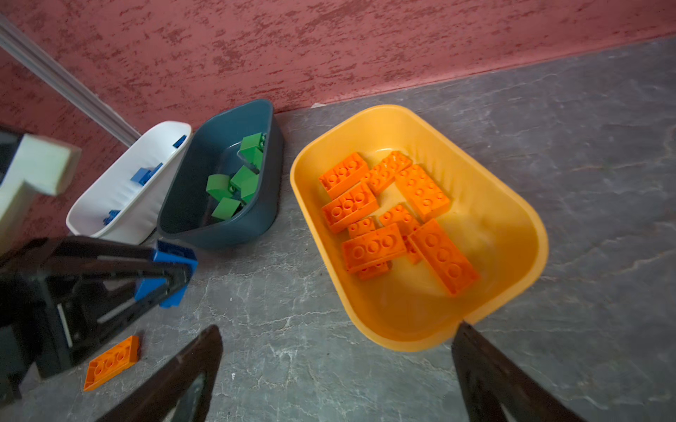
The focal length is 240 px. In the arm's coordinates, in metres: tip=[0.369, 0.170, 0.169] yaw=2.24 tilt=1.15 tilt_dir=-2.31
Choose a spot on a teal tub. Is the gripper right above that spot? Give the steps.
Teal tub: pixel (219, 234)
Going straight down, the gripper lands at: (390, 371)
Offset right in the picture ≈ -0.186 m
Offset up in the picture ≈ 0.138 m
Picture right, in the arm's axes = (cos(yaw), sin(yaw)) = (cos(2.24), sin(2.24)) = (-0.620, 0.784)
Picture up, in the arm's axes = (-sin(yaw), cos(yaw)) = (-0.784, -0.620)
Move = offset right × picture right + offset up × picture up = -0.186 × (-0.620, 0.784) + 0.138 × (-0.784, -0.620) = (0.007, -0.231) m
Goal = tip + move = (0.369, 0.170) + (0.007, -0.231) = (0.376, -0.061) m
Distance to move = √(0.007² + (-0.231)²) = 0.231 m
Lined up (within 0.02 m)? 0.231 ≥ 0.02, so no
